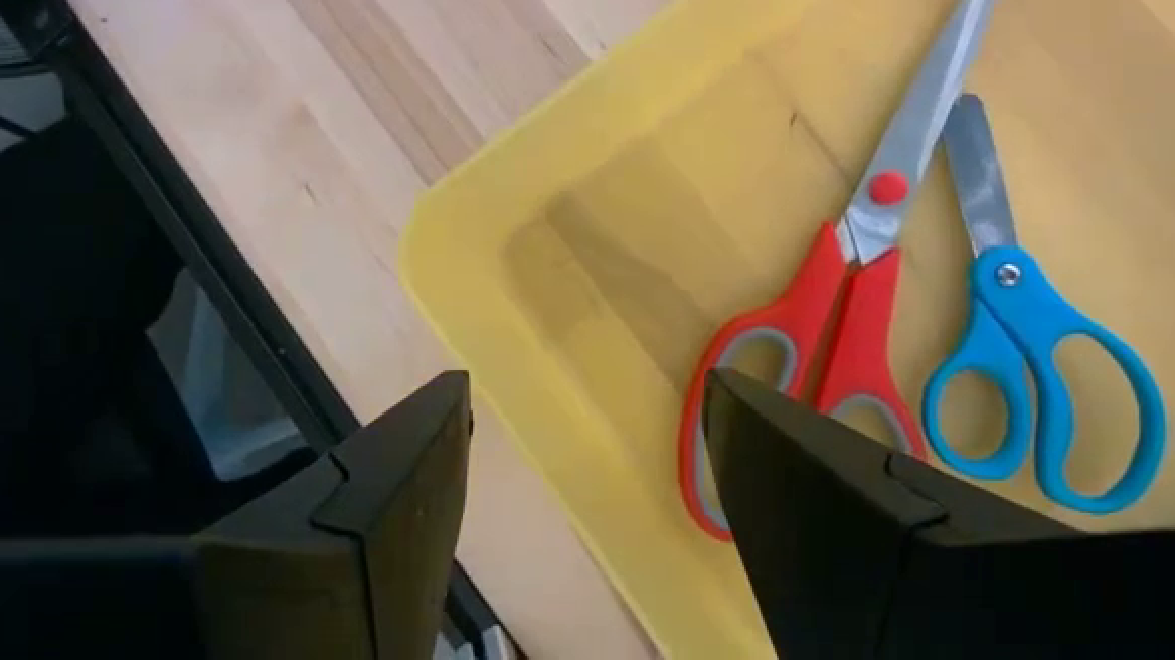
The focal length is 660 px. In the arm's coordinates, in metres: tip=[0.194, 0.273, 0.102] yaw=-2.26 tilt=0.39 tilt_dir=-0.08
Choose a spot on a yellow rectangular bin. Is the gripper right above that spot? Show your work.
Yellow rectangular bin: pixel (620, 224)
Spot straight below the gripper: (646, 335)
Offset right in the picture ~ -0.009 m
Offset up in the picture ~ 0.036 m
Picture right, in the arm's axes = (cos(yaw), sin(yaw)) = (cos(-2.26), sin(-2.26)) = (-0.636, -0.772)
Picture up, in the arm's axes = (-sin(yaw), cos(yaw)) = (0.772, -0.636)
Move = offset right * picture right + offset up * picture up = -0.009 * (-0.636, -0.772) + 0.036 * (0.772, -0.636) = (0.034, -0.016) m
New position = tip + move = (0.194, 0.273) + (0.034, -0.016) = (0.228, 0.257) m
Length of the move = sqrt(0.034**2 + (-0.016)**2) = 0.038 m
Lined up (within 0.02 m)? 0.038 >= 0.02, so no
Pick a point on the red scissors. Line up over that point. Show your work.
Red scissors: pixel (854, 240)
Spot straight below the gripper: (646, 335)
Offset right in the picture ~ 0.061 m
Offset up in the picture ~ 0.031 m
Picture right, in the arm's axes = (cos(yaw), sin(yaw)) = (cos(-2.26), sin(-2.26)) = (-0.636, -0.772)
Picture up, in the arm's axes = (-sin(yaw), cos(yaw)) = (0.772, -0.636)
Move = offset right * picture right + offset up * picture up = 0.061 * (-0.636, -0.772) + 0.031 * (0.772, -0.636) = (-0.015, -0.067) m
New position = tip + move = (0.194, 0.273) + (-0.015, -0.067) = (0.179, 0.206) m
Length of the move = sqrt((-0.015)**2 + (-0.067)**2) = 0.069 m
Already lined up (within 0.02 m)? 0.069 >= 0.02, so no
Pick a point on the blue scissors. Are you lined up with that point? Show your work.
Blue scissors: pixel (1023, 316)
Spot straight below the gripper: (646, 335)
Offset right in the picture ~ 0.108 m
Offset up in the picture ~ 0.009 m
Picture right, in the arm's axes = (cos(yaw), sin(yaw)) = (cos(-2.26), sin(-2.26)) = (-0.636, -0.772)
Picture up, in the arm's axes = (-sin(yaw), cos(yaw)) = (0.772, -0.636)
Move = offset right * picture right + offset up * picture up = 0.108 * (-0.636, -0.772) + 0.009 * (0.772, -0.636) = (-0.062, -0.089) m
New position = tip + move = (0.194, 0.273) + (-0.062, -0.089) = (0.132, 0.184) m
Length of the move = sqrt((-0.062)**2 + (-0.089)**2) = 0.108 m
Lined up (within 0.02 m)? 0.108 >= 0.02, so no
